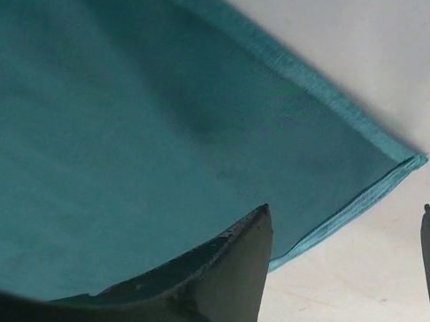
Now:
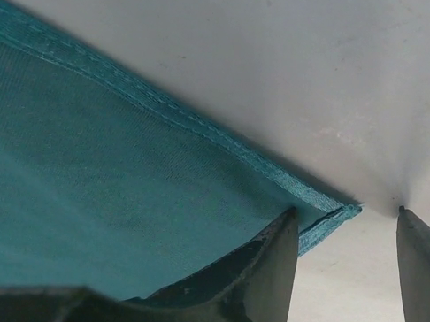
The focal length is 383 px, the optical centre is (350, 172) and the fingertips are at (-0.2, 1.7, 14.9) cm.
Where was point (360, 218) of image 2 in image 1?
[426, 170]
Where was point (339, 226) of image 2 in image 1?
[406, 177]
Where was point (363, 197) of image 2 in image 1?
out of view
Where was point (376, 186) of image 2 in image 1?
out of view
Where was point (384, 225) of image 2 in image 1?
out of view
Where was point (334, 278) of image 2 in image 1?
[394, 236]
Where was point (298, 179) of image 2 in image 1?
[379, 128]
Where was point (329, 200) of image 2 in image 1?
[402, 149]
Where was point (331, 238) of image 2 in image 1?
[397, 190]
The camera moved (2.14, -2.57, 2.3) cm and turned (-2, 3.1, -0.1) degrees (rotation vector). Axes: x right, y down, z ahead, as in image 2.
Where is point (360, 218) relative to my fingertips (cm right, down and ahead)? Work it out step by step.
Same point in image 1: (426, 170)
Lens distortion: small
With the camera's turn undone = (426, 170) rotated by (2, -3.1, 0.1) degrees = (405, 157)
Shift in y = 157 - 218 = -61 px
Pixels from centre = 157 - 172 = -15 px
Depth = (focal length * move down - pixels from centre * move ahead) / shift = (383 * (-2.57) - (-15) * 2.3) / (-61) = (-984.31 - (-34.5)) / (-61) = -949.81 / (-61) = 15.6 cm
Right of the camera = (x - centre x) * depth / focal length = (360 - 350) * 15.6 / 383 = 0.4 cm
Down from the camera = (y - centre y) * depth / focal length = (218 - 172) * 15.6 / 383 = 1.9 cm
Offset = (right, down, depth) - fingertips = (0.4, 1.9, 15.6) - (-0.2, 1.7, 14.9) = (0.6, 0.2, 0.7) cm
Between the fingers? yes
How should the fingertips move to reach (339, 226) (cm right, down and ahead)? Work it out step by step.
Same point in image 1: (406, 177)
Lens distortion: small
With the camera's turn undone = (406, 177) rotated by (2, -3.1, 0.1) degrees = (385, 164)
Shift in y = 164 - 226 = -62 px
Pixels from centre = 164 - 172 = -8 px
Depth = (focal length * move down - pixels from centre * move ahead) / shift = (383 * (-2.57) - (-8) * 2.3) / (-62) = (-984.31 - (-18.4)) / (-62) = -965.91 / (-62) = 15.6 cm
Right of the camera = (x - centre x) * depth / focal length = (339 - 350) * 15.6 / 383 = -0.4 cm
Down from the camera = (y - centre y) * depth / focal length = (226 - 172) * 15.6 / 383 = 2.2 cm
Offset = (right, down, depth) - fingertips = (-0.4, 2.2, 15.6) - (-0.2, 1.7, 14.9) = (-0.2, 0.5, 0.7) cm
Between the fingers? yes
